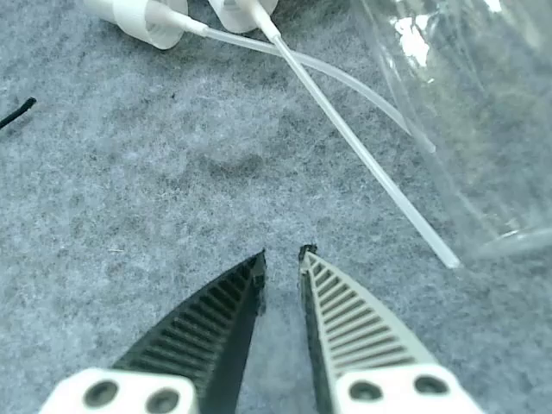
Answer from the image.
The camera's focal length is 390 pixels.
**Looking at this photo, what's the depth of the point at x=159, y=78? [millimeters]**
155 millimeters

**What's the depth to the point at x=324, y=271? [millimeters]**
118 millimeters

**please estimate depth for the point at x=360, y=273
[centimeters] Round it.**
13 centimeters

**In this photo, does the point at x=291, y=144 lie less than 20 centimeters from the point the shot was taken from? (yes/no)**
Yes

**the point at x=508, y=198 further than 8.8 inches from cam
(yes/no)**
No

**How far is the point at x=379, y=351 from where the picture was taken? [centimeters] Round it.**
9 centimeters

